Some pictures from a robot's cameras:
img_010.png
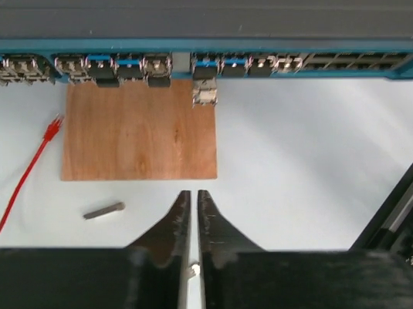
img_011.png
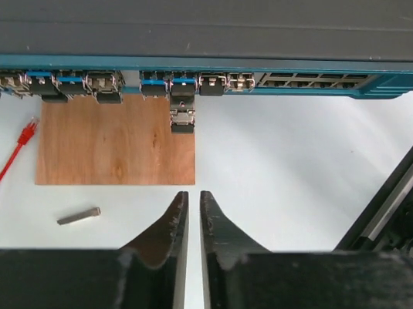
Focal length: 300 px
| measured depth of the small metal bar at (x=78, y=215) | 41.1 centimeters |
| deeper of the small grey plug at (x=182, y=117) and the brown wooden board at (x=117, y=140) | the brown wooden board |
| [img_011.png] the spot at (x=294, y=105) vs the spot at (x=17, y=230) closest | the spot at (x=17, y=230) |
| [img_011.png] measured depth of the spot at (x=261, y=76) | 16.7 centimeters |
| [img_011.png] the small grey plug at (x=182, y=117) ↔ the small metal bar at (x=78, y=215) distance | 30.5 centimeters |
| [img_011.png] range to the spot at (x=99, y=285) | 3.2 centimeters |
